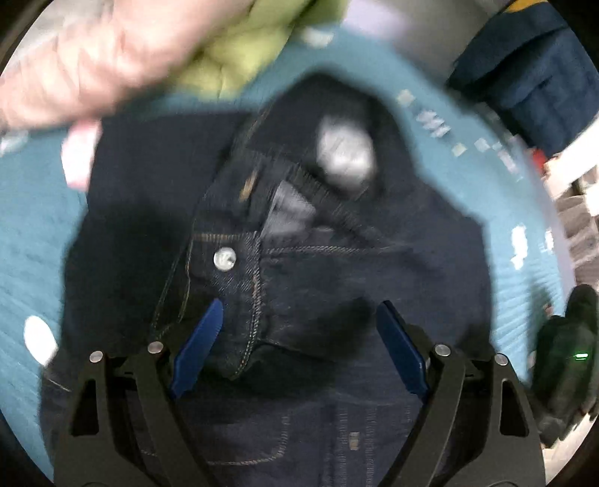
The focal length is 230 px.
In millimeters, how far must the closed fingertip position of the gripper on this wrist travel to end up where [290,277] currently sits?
21

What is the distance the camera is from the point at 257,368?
0.123 meters

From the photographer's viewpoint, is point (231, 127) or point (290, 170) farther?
point (231, 127)

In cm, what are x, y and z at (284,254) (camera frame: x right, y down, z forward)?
(-1.0, 0.8, 15.0)

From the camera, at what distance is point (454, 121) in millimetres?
399

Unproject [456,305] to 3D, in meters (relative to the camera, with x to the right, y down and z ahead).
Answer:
(0.160, 0.065, 0.190)

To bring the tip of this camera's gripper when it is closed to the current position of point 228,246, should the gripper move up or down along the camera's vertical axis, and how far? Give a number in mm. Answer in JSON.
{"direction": "up", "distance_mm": 32}

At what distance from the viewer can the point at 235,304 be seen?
13.1cm

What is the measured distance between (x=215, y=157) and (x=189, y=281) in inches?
3.84

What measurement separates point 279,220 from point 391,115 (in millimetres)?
194

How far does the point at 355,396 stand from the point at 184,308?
0.127m

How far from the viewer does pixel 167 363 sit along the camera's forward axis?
6.2cm

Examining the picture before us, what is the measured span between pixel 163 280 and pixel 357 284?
0.428 ft

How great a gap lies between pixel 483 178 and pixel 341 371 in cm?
45.1

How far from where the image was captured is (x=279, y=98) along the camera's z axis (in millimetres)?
180

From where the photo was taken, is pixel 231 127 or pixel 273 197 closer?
pixel 273 197

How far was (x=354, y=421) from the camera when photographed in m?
0.124

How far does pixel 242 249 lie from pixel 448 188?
284 millimetres

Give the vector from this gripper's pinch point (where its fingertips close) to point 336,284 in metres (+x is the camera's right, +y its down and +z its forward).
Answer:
(0.025, -0.006, 0.024)

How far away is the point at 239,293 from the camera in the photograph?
0.439 ft

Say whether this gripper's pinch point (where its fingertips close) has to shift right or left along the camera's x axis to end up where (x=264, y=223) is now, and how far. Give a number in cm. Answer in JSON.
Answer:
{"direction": "left", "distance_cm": 2.2}

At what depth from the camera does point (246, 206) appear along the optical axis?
148mm

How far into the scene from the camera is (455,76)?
393 millimetres

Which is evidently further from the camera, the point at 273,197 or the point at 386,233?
the point at 386,233

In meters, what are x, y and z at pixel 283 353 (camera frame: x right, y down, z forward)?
(-0.010, 0.069, 0.130)
